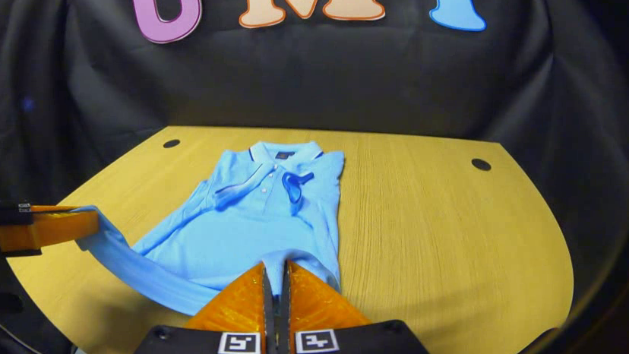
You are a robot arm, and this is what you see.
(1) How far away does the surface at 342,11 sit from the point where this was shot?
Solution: 44.8 centimetres
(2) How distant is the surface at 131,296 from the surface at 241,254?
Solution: 17.9 centimetres
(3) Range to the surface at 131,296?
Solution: 22.2 centimetres
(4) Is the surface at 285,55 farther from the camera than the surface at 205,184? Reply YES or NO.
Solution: YES
